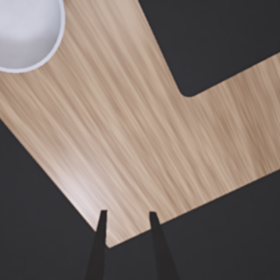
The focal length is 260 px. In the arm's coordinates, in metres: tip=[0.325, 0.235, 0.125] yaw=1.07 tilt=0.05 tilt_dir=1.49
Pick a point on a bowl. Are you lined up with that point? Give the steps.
Bowl: pixel (9, 31)
Spot straight below the gripper: (118, 133)
Error right in the picture ≈ -0.101 m
Error up in the picture ≈ 0.102 m
Picture right, in the arm's axes = (cos(yaw), sin(yaw)) = (cos(1.07), sin(1.07)) = (0.480, 0.877)
Picture up, in the arm's axes = (-sin(yaw), cos(yaw)) = (-0.877, 0.480)
Move = error right · picture right + error up · picture up = -0.101 · (0.480, 0.877) + 0.102 · (-0.877, 0.480) = (-0.138, -0.040) m
Target = tip + move = (0.325, 0.235) + (-0.138, -0.040) = (0.187, 0.195) m
Distance to move = √((-0.138)² + (-0.040)²) = 0.144 m
Lined up (within 0.02 m)? 0.144 ≥ 0.02, so no
